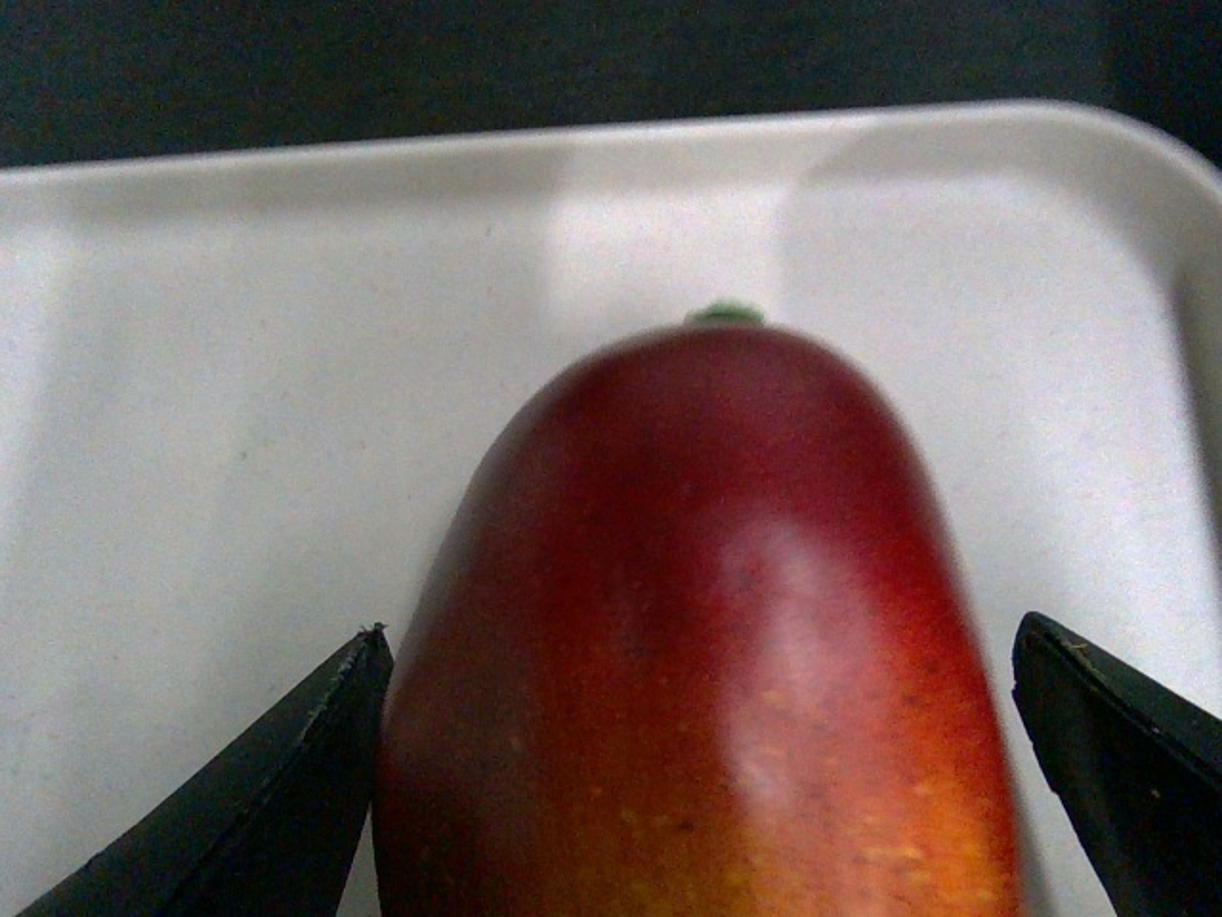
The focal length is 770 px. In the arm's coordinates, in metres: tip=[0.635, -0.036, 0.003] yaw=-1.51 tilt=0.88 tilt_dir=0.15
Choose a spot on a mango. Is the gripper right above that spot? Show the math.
Mango: at (709, 633)
Spot straight below the gripper: (697, 647)
Gap right in the image ~ 0.002 m
Gap up in the image ~ -0.003 m
Image right, in the arm's axes = (cos(yaw), sin(yaw)) = (cos(-1.51), sin(-1.51)) = (0.061, -0.998)
Image up, in the arm's axes = (-sin(yaw), cos(yaw)) = (0.998, 0.061)
Move = gap right * image right + gap up * image up = 0.002 * (0.061, -0.998) + (-0.003) * (0.998, 0.061) = (-0.003, -0.002) m
New position = tip + move = (0.635, -0.036) + (-0.003, -0.002) = (0.632, -0.038) m
Length of the move = sqrt((-0.003)**2 + (-0.002)**2) = 0.004 m
Lined up (within 0.02 m)? 0.004 < 0.02, so yes
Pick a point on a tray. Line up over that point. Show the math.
Tray: at (287, 346)
Spot straight below the gripper: (697, 647)
Gap right in the image ~ -0.068 m
Gap up in the image ~ 0.053 m
Image right, in the arm's axes = (cos(yaw), sin(yaw)) = (cos(-1.51), sin(-1.51)) = (0.061, -0.998)
Image up, in the arm's axes = (-sin(yaw), cos(yaw)) = (0.998, 0.061)
Move = gap right * image right + gap up * image up = -0.068 * (0.061, -0.998) + 0.053 * (0.998, 0.061) = (0.049, 0.071) m
New position = tip + move = (0.635, -0.036) + (0.049, 0.071) = (0.684, 0.035) m
Length of the move = sqrt(0.049**2 + 0.071**2) = 0.086 m
Already lined up (within 0.02 m)? 0.086 >= 0.02, so no
